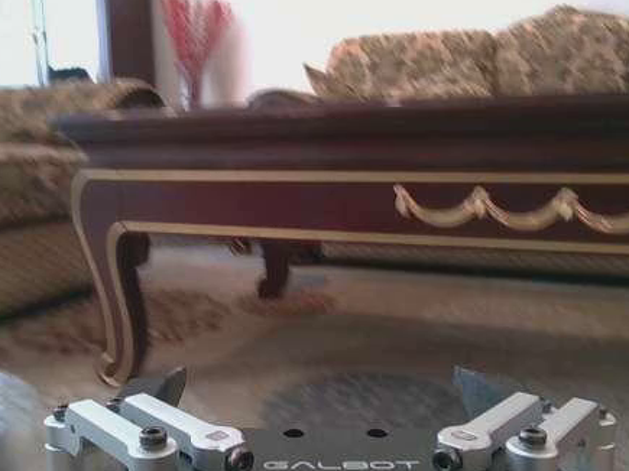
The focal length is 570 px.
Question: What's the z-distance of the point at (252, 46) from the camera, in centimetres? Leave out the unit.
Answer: 309

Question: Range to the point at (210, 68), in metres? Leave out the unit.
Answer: 3.19

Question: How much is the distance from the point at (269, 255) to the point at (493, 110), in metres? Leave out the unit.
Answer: 1.05

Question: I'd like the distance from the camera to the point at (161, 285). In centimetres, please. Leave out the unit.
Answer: 185

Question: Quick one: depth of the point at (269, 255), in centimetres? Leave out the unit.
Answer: 170

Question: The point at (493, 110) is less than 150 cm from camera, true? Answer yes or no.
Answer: yes

